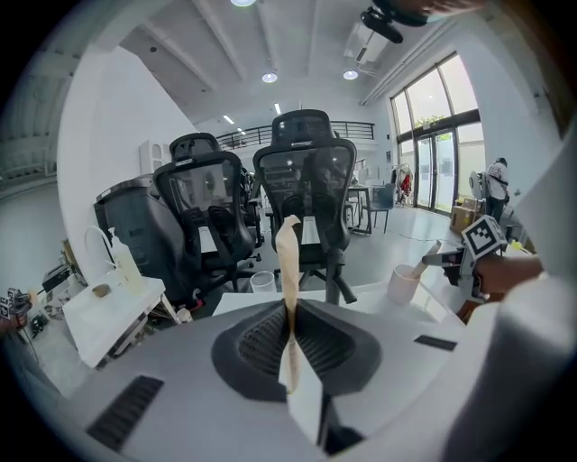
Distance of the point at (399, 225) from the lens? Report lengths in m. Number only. 2.32
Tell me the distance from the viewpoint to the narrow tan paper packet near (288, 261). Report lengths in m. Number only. 0.09
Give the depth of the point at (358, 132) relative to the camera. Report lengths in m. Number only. 4.60
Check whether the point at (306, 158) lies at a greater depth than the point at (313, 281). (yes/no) no
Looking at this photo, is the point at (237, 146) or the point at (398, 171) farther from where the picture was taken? point at (237, 146)
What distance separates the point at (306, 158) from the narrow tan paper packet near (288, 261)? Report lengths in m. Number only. 0.64
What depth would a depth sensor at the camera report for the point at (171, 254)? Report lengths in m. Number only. 0.76
